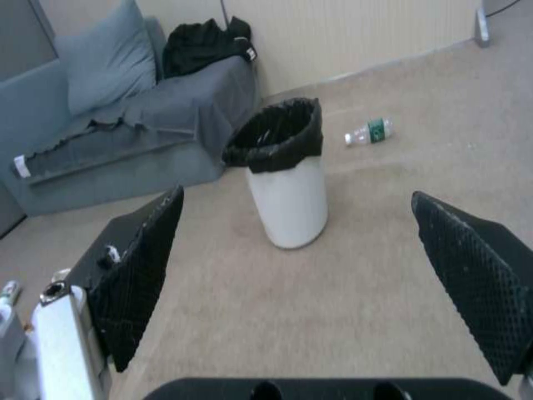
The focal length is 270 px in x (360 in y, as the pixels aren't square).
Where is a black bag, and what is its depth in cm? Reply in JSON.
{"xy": [280, 145], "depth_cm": 60.9}
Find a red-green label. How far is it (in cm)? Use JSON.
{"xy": [376, 126], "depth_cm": 96.9}
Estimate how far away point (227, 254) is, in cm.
82.4
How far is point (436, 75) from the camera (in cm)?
120.1
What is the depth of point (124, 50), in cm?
153.8
